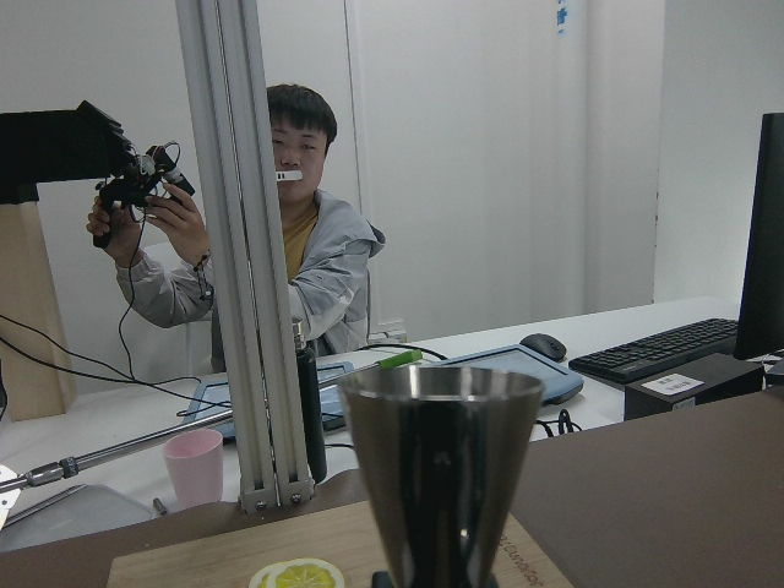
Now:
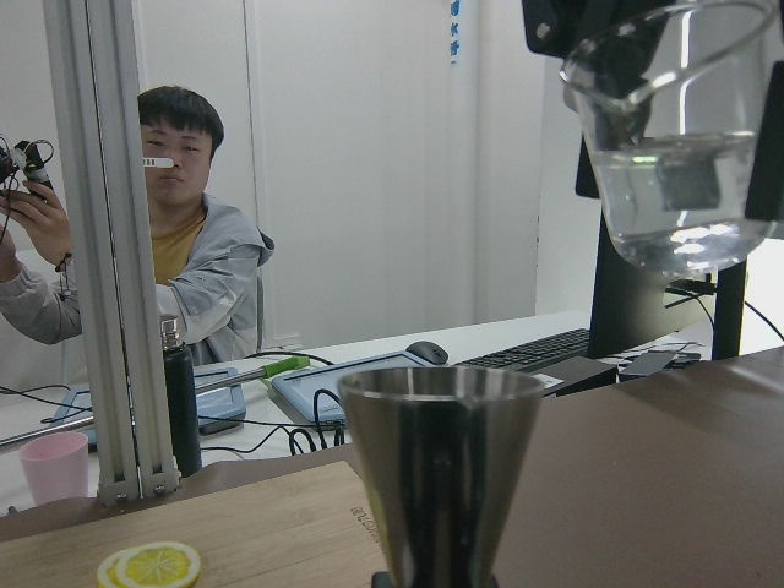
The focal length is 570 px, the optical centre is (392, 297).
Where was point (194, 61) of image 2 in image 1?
[297, 54]
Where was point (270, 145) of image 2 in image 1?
[372, 132]
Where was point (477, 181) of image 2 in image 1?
[587, 158]
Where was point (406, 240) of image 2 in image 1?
[510, 222]
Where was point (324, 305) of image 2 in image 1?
[427, 291]
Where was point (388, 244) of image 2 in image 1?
[492, 227]
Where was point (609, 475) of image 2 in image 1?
[776, 502]
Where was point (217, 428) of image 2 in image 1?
[337, 424]
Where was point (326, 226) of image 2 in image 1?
[428, 210]
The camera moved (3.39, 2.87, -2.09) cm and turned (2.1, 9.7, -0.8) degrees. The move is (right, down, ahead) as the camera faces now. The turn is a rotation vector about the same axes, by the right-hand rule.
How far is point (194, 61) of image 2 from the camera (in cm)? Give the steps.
Same point in image 1: (297, 54)
Lens distortion: small
Corrected for the turn = (297, 54) rotated by (-2.1, -9.7, 0.8) degrees = (200, 66)
Parallax in x = 200 − 194 = 6 px, too small to triangulate
Estimated depth ≈ 224.2 cm
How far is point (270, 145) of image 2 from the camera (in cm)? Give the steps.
Same point in image 1: (372, 132)
Lens distortion: small
Corrected for the turn = (372, 132) rotated by (-2.1, -9.7, 0.8) degrees = (277, 150)
Parallax in x = 277 − 270 = 7 px, too small to triangulate
Estimated depth ≈ 243.1 cm
